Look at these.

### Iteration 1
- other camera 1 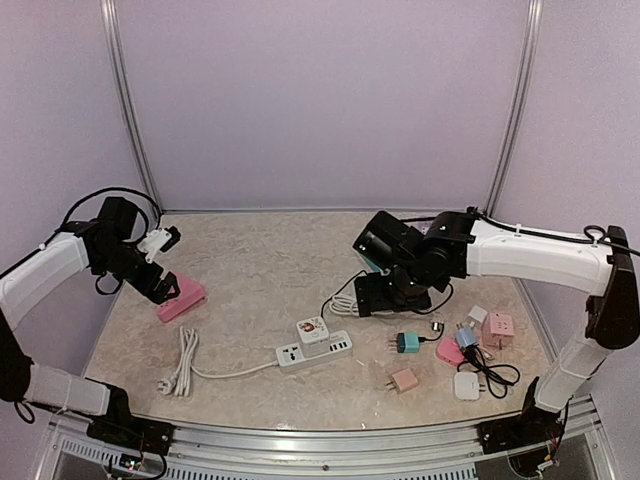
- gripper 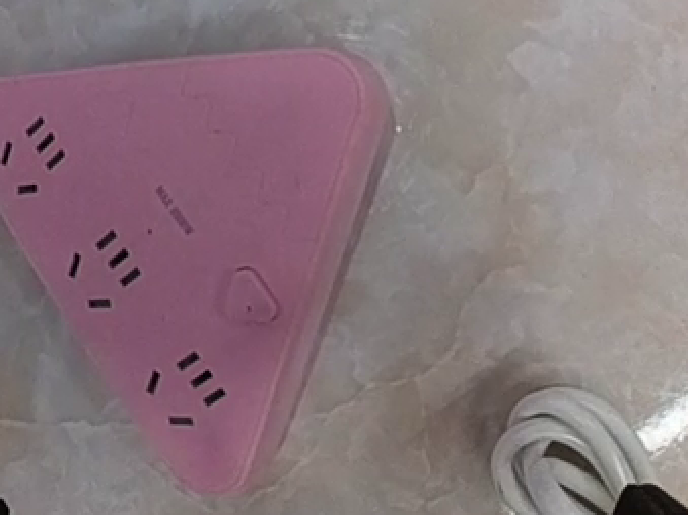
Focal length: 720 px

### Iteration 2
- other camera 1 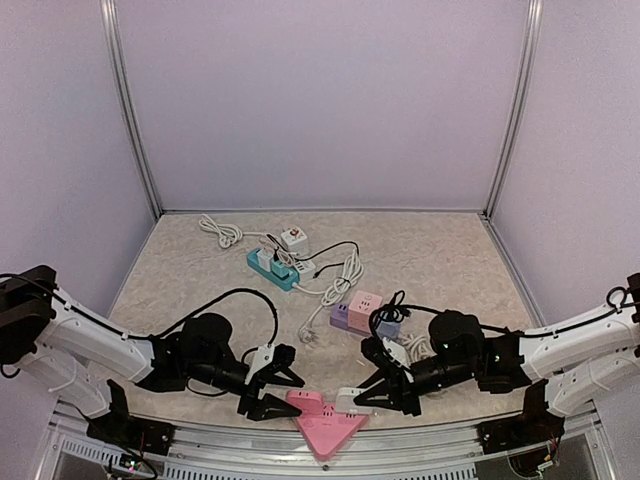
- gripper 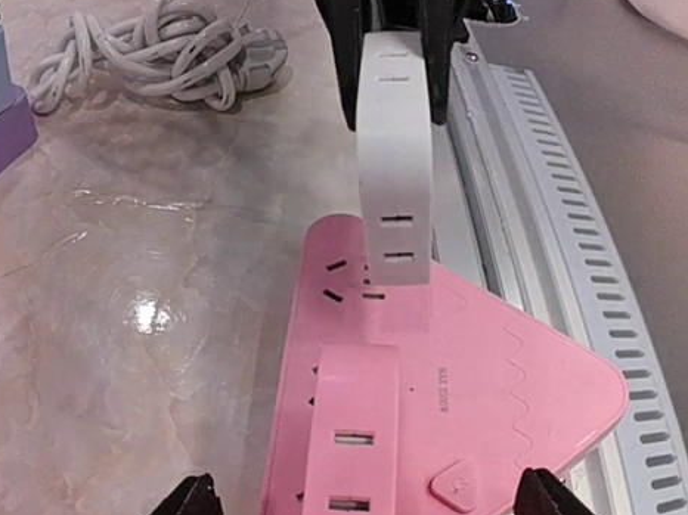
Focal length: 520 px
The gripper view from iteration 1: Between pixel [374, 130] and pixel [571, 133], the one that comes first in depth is pixel [374, 130].
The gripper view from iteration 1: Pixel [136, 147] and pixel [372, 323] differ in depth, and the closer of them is pixel [136, 147].
